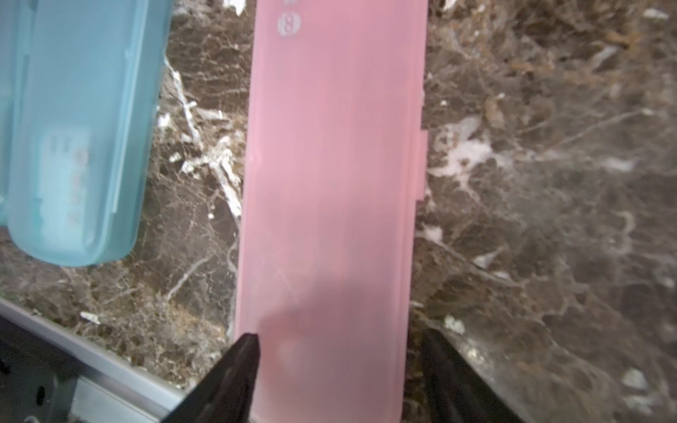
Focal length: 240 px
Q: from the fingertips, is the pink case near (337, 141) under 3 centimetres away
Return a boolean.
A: false
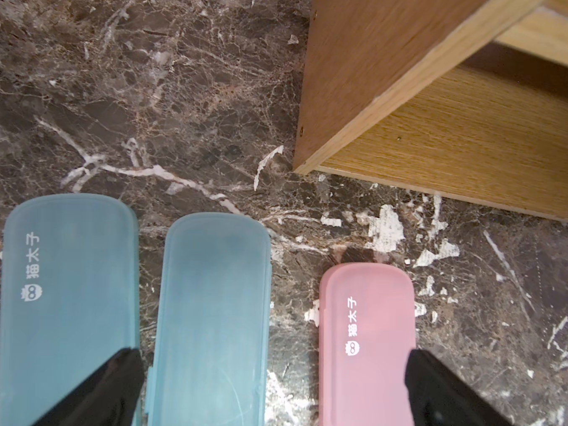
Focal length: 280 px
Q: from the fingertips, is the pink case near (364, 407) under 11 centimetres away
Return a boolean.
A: false
